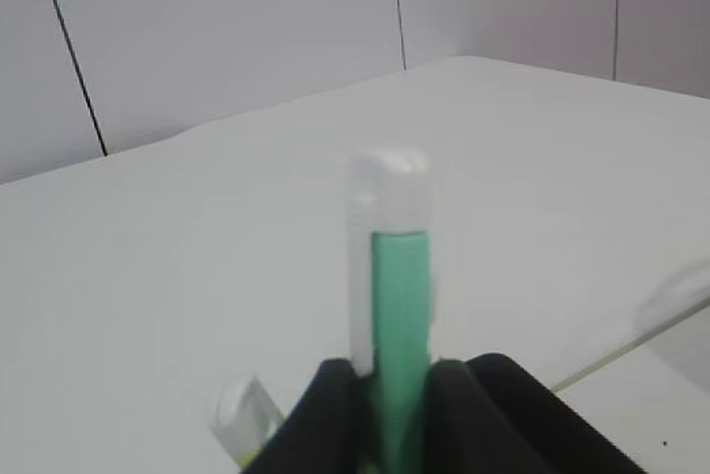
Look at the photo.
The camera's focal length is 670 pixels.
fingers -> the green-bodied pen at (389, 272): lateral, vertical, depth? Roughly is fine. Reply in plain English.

0 inches left, 1 inch up and 0 inches back in the gripper frame.

